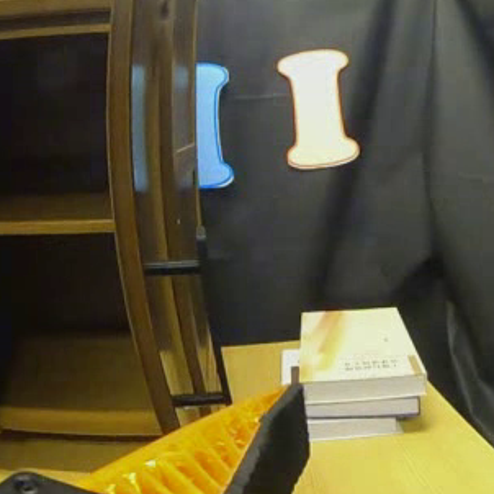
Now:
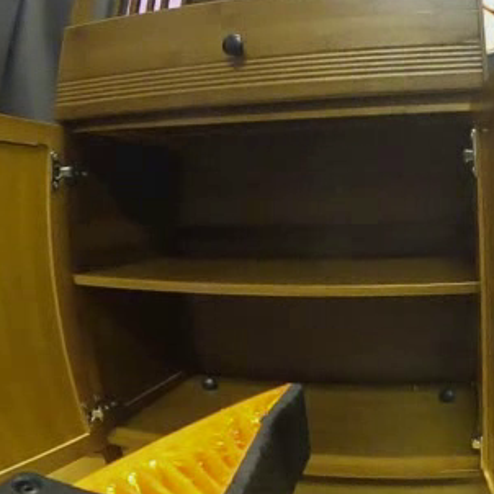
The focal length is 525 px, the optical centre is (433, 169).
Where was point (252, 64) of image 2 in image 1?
out of view
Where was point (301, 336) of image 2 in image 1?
[31, 284]
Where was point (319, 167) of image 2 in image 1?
[36, 100]
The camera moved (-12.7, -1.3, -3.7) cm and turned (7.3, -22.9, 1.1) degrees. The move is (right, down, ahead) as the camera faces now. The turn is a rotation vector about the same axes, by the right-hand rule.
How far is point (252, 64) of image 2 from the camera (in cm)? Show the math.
Match in image 1: out of view, so can't triangulate
Estimated depth ~ 57.2 cm
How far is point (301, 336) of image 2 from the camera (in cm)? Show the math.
Match in image 1: (31, 284)
Lens distortion: too large to triangulate
Estimated depth ~ 91.3 cm
